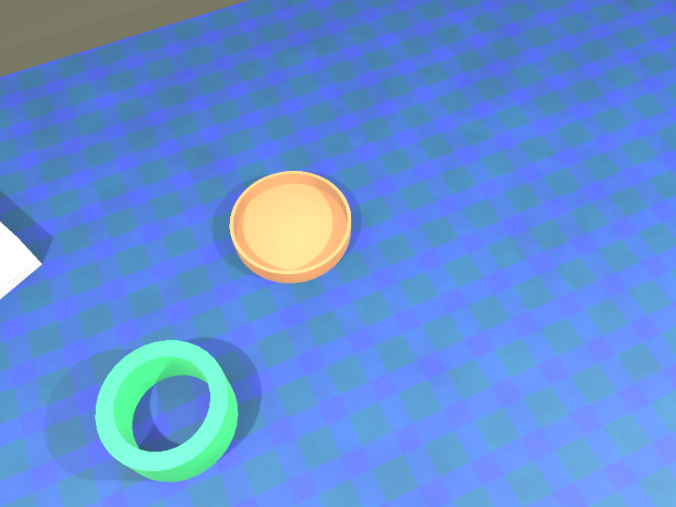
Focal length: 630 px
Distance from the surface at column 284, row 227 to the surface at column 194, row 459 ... 24 centimetres
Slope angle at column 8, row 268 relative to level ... 90 degrees
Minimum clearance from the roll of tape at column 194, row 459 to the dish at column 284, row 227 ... 10 centimetres
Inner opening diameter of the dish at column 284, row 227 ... 11 centimetres
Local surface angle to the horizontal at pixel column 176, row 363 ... 90 degrees
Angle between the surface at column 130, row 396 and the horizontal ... 90 degrees
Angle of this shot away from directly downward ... 29 degrees
